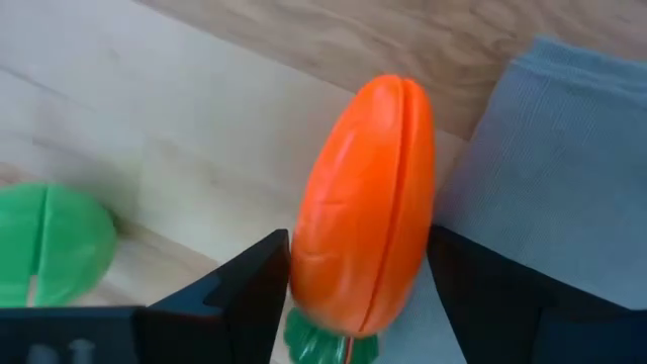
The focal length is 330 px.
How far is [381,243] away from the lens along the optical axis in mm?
81

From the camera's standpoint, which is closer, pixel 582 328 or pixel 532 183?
pixel 582 328

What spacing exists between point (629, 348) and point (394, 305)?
0.174 ft

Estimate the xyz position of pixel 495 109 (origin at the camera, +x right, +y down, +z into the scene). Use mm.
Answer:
(48, -22, 93)

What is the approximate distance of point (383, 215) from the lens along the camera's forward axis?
80 mm

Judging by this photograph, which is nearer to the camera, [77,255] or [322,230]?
[322,230]

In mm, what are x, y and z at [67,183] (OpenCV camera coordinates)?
(-117, -1, 146)

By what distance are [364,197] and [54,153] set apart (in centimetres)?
14.3

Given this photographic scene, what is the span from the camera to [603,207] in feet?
0.30

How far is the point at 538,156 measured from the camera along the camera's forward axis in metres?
0.09

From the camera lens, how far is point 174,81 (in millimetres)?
115

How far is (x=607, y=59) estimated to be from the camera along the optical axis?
3.20 inches

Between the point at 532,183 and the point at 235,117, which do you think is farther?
the point at 235,117

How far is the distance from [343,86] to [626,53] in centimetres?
7.4

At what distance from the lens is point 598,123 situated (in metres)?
0.09

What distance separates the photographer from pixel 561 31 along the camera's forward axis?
0.08 meters

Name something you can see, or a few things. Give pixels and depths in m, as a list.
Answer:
- orange carrot [363, 206]: 0.080 m

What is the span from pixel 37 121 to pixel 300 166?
0.380 ft
